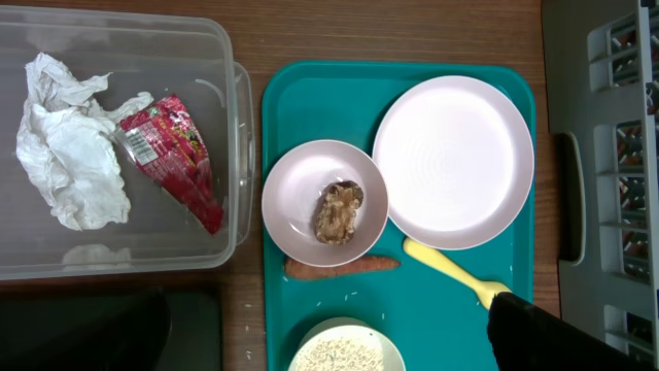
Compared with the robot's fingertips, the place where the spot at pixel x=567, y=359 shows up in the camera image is lower.
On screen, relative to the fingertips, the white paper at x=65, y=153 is higher.
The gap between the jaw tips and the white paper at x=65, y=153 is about 309 millimeters.
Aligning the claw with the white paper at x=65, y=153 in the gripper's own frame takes 232 millimeters to the left and 29 millimeters down.
